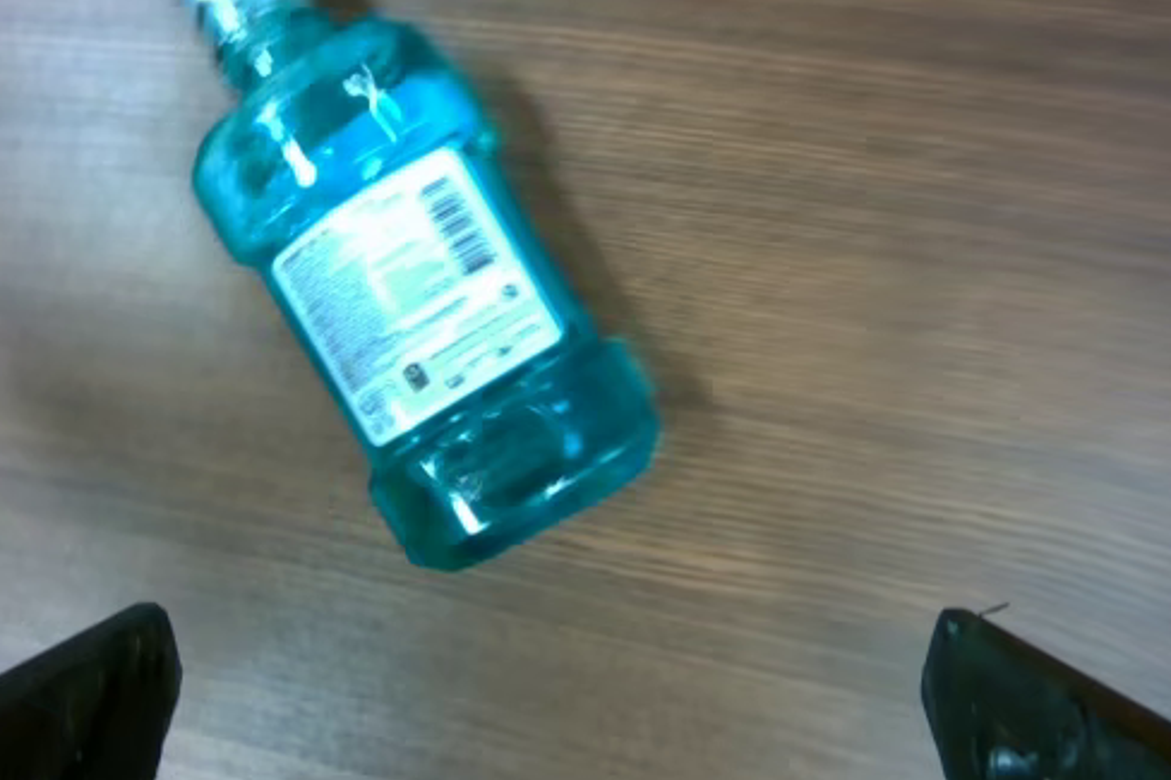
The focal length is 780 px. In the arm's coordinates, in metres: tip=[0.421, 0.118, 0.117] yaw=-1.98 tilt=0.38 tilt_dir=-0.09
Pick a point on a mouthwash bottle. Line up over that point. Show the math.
Mouthwash bottle: pixel (353, 195)
Spot straight below the gripper: (601, 476)
Gap right in the picture ~ -0.062 m
Gap up in the picture ~ 0.068 m
Picture right, in the arm's axes = (cos(yaw), sin(yaw)) = (cos(-1.98), sin(-1.98)) = (-0.398, -0.917)
Picture up, in the arm's axes = (-sin(yaw), cos(yaw)) = (0.917, -0.398)
Move = gap right * picture right + gap up * picture up = -0.062 * (-0.398, -0.917) + 0.068 * (0.917, -0.398) = (0.087, 0.030) m
Target = tip + move = (0.421, 0.118) + (0.087, 0.030) = (0.508, 0.148) m
Length of the move = sqrt(0.087**2 + 0.030**2) = 0.092 m
Lined up to begin with (within 0.02 m)? 0.092 >= 0.02, so no
